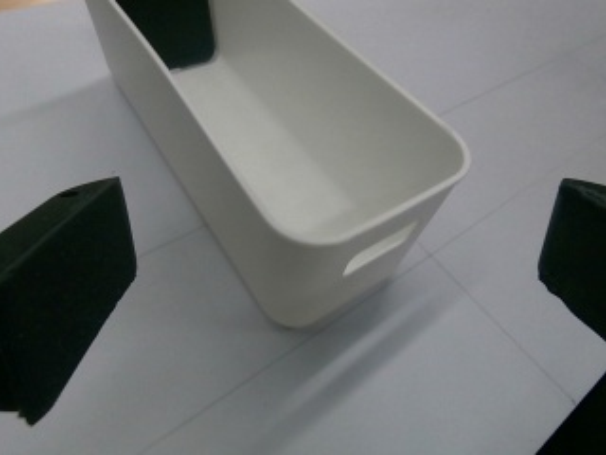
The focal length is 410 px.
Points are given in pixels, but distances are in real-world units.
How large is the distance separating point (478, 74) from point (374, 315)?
27.4 cm

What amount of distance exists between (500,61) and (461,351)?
0.311 metres

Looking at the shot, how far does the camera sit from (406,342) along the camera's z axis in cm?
22.1

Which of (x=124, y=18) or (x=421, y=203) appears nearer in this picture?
(x=421, y=203)

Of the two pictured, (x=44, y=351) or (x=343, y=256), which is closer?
(x=44, y=351)

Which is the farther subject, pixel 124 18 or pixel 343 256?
pixel 124 18

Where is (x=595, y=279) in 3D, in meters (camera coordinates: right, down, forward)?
(0.056, 0.010, 0.076)

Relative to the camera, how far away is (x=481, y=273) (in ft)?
0.824

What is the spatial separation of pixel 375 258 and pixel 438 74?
0.844 ft

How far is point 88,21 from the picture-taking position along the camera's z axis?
372 millimetres

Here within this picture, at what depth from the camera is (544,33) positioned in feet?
1.449

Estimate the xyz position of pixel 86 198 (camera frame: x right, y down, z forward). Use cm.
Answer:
(-4.0, -0.5, 7.7)

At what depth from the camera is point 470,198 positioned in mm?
288

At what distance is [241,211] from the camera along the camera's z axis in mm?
166

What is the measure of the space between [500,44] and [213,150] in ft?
1.257

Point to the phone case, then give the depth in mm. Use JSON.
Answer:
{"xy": [169, 29], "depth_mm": 316}

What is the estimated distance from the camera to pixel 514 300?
9.55 inches

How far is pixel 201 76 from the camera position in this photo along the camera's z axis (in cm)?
33.6
